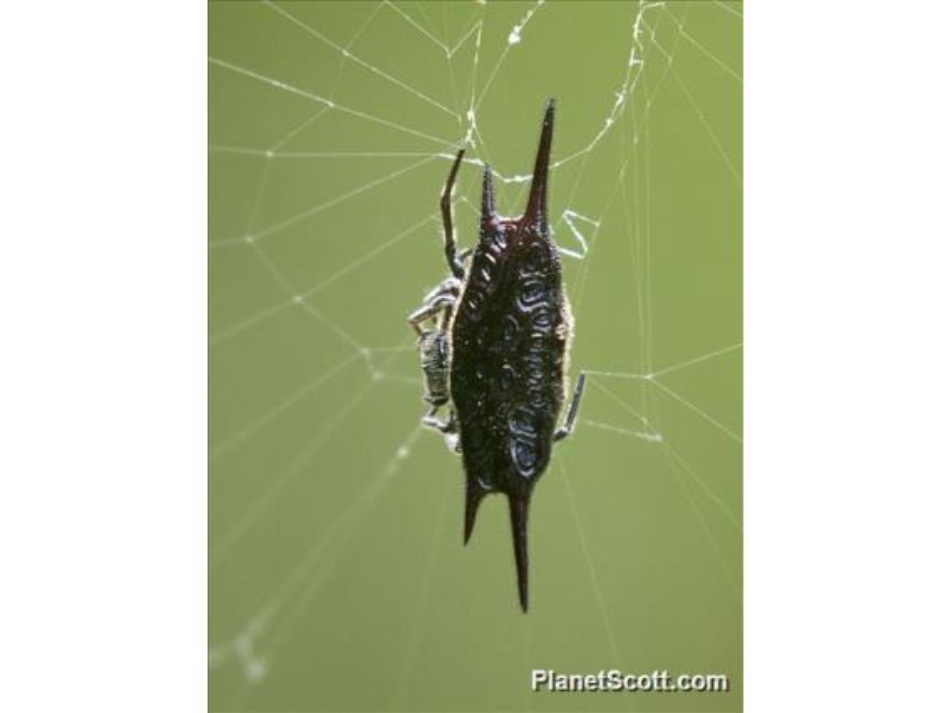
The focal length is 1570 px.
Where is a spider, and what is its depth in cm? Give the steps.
Location: (499, 352)
Edge pixels: (524, 608), (550, 101)
Apparent size = √((550 - 524)² + (608 - 101)²) = 508 px
Actual size ≈ 1.5 cm
Distance = focal length × actual size / apparent size = 1570 × 1.5 / 508 = 4.6 cm
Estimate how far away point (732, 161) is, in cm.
5.0
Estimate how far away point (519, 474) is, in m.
0.048
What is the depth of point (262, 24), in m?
0.050
